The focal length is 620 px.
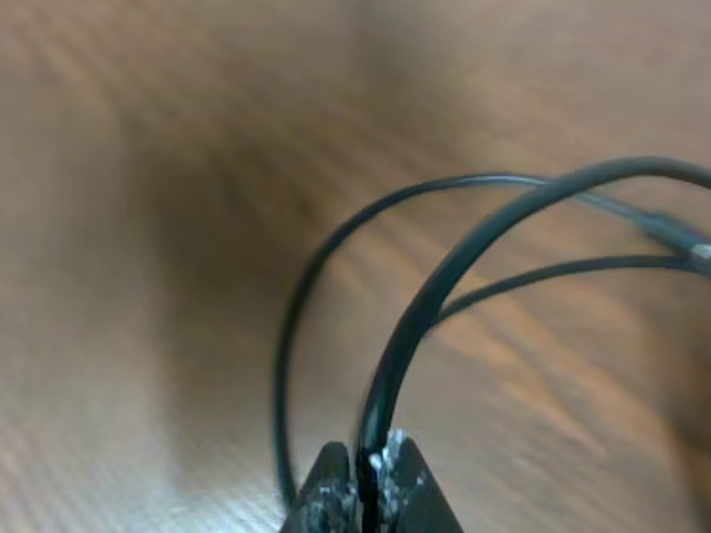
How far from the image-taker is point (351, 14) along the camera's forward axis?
1.054 feet

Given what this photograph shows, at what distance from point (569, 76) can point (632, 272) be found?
0.095m

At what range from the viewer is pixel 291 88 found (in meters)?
0.312

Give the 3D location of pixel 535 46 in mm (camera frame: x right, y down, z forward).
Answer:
(82, -100, 281)

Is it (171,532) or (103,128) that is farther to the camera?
(103,128)

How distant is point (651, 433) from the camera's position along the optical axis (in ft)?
0.672

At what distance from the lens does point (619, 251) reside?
0.233 meters

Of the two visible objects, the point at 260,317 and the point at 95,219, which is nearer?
the point at 260,317

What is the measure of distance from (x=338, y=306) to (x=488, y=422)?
3.00 inches

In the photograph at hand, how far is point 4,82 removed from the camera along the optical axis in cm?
37.9

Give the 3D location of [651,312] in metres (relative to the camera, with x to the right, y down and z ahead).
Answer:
(0.107, 0.016, 0.221)

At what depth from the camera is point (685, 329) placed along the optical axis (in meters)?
0.215

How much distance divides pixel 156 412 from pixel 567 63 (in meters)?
0.234

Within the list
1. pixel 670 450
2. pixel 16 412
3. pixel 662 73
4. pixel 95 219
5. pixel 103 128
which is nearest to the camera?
pixel 670 450

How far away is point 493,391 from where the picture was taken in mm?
225

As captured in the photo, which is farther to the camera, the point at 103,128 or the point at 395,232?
the point at 103,128

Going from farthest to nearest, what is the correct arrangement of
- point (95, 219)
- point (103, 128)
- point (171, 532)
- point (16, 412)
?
point (103, 128), point (95, 219), point (16, 412), point (171, 532)

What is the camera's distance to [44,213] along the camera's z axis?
1.064 feet

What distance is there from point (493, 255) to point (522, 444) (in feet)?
0.244

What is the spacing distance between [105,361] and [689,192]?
25.5 centimetres

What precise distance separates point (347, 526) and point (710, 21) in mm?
280

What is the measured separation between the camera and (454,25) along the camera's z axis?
29.9 cm

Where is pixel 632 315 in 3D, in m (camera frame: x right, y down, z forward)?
(0.100, 0.018, 0.222)
